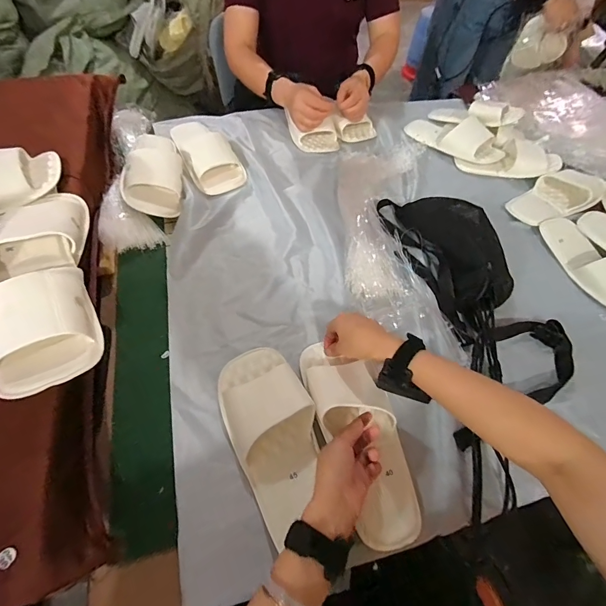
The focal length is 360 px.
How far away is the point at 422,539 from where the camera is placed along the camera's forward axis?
0.44 metres

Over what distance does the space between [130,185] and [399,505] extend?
68.4cm

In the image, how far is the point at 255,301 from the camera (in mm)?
607

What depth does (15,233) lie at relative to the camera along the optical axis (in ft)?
1.56

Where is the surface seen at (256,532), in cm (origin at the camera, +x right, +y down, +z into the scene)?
(-5.4, 27.0, 42.5)

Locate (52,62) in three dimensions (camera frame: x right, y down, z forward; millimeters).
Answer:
(-1126, -1080, 1621)

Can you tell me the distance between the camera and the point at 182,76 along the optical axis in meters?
1.73

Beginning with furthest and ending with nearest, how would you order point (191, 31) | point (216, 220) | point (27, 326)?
point (191, 31)
point (216, 220)
point (27, 326)

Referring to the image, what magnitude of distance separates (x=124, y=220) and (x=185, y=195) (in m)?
0.13

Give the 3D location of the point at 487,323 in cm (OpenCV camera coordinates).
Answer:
(29.3, 3.2, 57.2)

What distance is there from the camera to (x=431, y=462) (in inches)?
18.79

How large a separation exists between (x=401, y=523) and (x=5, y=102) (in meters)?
1.00

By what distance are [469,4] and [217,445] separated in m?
1.41

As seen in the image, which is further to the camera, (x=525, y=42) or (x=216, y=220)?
(x=525, y=42)

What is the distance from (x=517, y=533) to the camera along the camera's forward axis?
62.6 cm

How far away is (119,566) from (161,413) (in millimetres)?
176

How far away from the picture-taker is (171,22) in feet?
5.67

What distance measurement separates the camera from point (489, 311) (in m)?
0.58

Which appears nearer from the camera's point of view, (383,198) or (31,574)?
(31,574)

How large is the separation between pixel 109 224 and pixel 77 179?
0.09 metres

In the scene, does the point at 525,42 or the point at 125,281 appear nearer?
the point at 125,281

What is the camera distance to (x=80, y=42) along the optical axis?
1594mm

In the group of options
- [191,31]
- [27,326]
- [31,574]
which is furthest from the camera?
[191,31]
